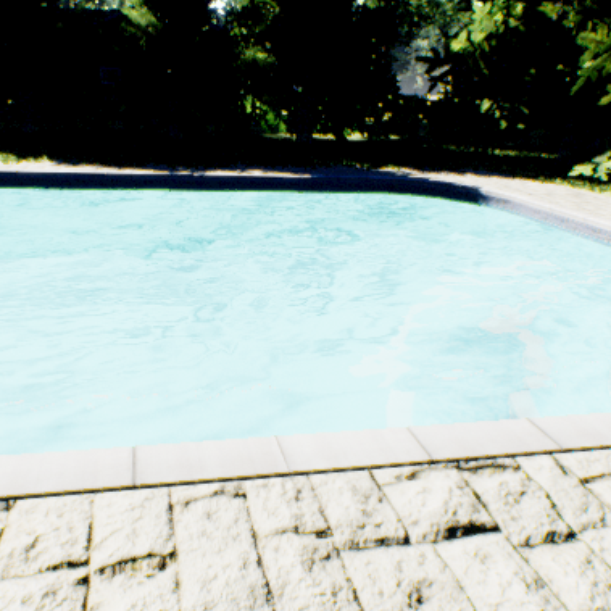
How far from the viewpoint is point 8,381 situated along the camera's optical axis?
7.52 metres

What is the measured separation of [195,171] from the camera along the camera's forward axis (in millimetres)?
12338

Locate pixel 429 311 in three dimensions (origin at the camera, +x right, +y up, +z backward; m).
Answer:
(2.40, -0.12, -10.90)

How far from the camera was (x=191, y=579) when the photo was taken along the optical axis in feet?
7.07

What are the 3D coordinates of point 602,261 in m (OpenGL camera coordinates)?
(5.17, 0.79, -10.12)

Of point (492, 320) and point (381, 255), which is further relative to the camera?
point (381, 255)

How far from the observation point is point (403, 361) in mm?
8917

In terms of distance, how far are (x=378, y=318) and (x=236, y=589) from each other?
8.53 meters

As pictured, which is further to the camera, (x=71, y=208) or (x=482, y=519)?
(x=71, y=208)

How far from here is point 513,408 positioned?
6.39 m

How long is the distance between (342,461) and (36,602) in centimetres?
165

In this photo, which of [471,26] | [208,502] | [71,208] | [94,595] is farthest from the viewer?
[471,26]

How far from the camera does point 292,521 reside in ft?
8.35

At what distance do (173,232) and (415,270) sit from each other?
5.99 metres

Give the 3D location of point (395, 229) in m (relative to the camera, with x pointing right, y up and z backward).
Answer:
(2.21, 1.97, -13.78)

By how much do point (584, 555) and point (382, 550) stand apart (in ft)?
3.10

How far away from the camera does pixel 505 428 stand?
11.4 ft

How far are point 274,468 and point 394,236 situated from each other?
11602mm

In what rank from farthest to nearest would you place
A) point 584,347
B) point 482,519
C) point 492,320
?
point 492,320 → point 584,347 → point 482,519

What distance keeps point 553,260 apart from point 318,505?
32.5 ft

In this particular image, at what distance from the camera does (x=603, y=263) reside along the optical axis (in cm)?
1009

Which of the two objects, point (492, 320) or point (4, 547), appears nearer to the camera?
point (4, 547)

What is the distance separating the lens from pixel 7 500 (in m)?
2.36
